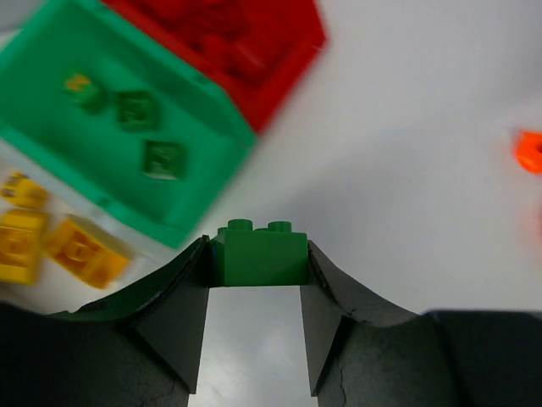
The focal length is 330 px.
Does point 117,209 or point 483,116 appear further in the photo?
point 483,116

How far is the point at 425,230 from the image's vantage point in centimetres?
33.2

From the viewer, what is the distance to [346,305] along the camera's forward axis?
0.253ft

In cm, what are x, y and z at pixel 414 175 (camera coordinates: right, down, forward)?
(14.7, -3.1, 33.6)

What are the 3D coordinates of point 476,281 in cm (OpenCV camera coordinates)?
(20.9, 7.7, 33.3)

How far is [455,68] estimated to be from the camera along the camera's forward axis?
351mm

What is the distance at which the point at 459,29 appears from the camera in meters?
0.356

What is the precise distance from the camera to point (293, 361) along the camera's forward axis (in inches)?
12.12

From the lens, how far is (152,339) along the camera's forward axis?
0.073m

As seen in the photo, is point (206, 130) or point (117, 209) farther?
point (206, 130)

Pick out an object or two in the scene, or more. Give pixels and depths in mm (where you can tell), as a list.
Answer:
- red container [280, 92]: 299 mm
- green lego brick [258, 253]: 118 mm
- green container [136, 212]

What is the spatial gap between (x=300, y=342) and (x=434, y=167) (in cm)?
22.1

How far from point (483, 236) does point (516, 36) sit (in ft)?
0.738

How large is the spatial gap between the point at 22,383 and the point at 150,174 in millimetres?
266

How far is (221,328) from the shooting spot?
304mm

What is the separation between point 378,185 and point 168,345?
286 mm

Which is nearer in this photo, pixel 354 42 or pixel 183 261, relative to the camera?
pixel 183 261

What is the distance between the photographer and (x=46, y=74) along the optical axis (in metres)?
0.244
